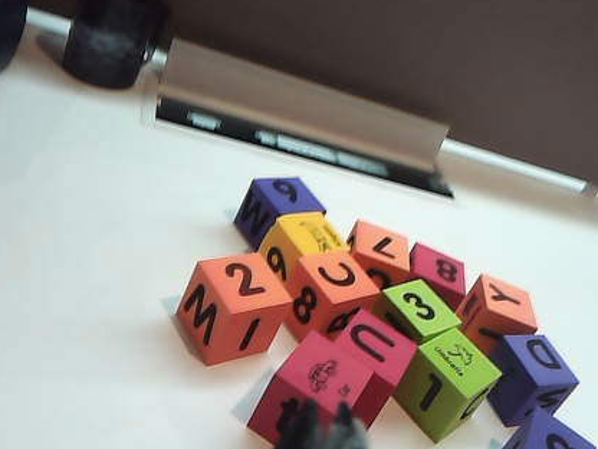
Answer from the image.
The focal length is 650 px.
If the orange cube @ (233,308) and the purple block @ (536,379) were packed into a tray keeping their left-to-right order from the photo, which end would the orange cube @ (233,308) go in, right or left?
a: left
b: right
a
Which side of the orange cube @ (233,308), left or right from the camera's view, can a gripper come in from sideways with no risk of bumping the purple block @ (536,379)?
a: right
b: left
b
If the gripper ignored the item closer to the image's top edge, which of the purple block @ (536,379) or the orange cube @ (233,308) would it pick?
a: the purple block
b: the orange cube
a
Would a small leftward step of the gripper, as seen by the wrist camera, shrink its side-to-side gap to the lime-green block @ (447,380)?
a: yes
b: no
b
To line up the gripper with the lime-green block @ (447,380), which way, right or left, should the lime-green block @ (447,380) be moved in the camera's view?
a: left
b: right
a
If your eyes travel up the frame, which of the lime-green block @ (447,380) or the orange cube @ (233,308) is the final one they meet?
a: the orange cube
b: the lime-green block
a
